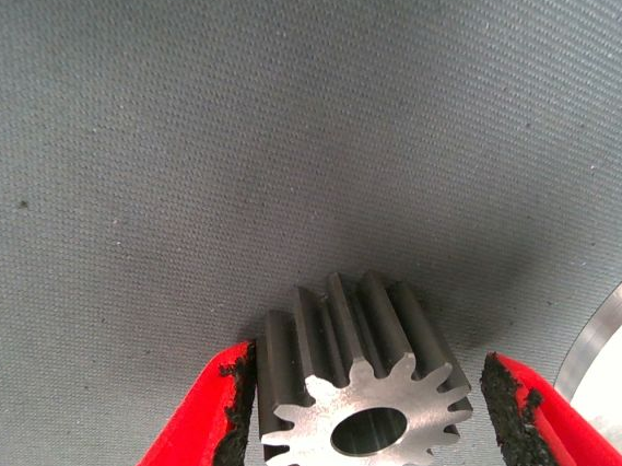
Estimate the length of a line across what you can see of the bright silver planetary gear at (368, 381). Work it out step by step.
Real size ≈ 4.1 cm
Opposite edges: (258, 385), (465, 378)
Size in the image = √((465 - 258)² + (385 - 378)²) = 207 px
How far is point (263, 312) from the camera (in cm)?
9.0
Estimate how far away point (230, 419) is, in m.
0.07
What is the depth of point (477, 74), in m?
0.07
